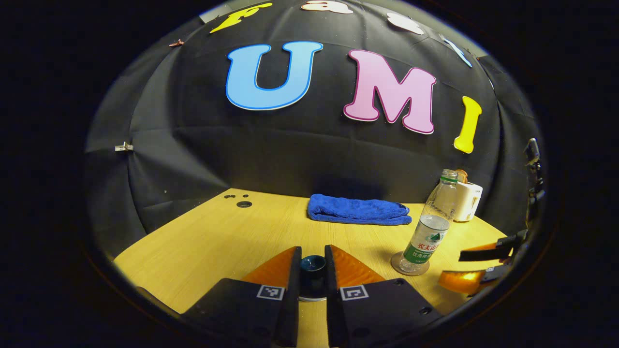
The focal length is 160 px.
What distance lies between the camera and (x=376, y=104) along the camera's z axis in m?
0.402

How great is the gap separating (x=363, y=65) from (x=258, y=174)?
563mm

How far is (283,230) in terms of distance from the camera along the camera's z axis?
0.372m

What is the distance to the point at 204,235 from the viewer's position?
288mm

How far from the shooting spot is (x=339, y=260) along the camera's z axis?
11.0 centimetres

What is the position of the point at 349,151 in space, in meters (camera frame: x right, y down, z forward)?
(0.134, -0.100, 0.489)

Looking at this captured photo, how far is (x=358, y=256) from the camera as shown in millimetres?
276

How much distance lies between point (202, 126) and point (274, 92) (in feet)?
1.015

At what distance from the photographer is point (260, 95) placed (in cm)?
40.7

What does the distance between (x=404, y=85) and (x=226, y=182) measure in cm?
78.9

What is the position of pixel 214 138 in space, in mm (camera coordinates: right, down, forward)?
(-350, -166, 480)

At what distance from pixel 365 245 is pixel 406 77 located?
59.8 centimetres

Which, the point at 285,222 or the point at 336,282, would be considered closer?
the point at 336,282

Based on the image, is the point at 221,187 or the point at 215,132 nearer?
the point at 215,132

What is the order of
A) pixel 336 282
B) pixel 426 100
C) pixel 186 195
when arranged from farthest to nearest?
pixel 186 195 > pixel 426 100 > pixel 336 282

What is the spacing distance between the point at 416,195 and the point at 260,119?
27.58 inches

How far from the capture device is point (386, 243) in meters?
0.319

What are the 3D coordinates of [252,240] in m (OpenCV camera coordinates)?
(-0.129, 0.164, 0.312)

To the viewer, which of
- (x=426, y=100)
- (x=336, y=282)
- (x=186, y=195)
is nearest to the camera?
(x=336, y=282)

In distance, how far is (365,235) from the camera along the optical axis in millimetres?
362

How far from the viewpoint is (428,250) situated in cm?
17.6

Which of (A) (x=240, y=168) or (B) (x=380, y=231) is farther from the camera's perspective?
(A) (x=240, y=168)

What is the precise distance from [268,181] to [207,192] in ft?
0.956
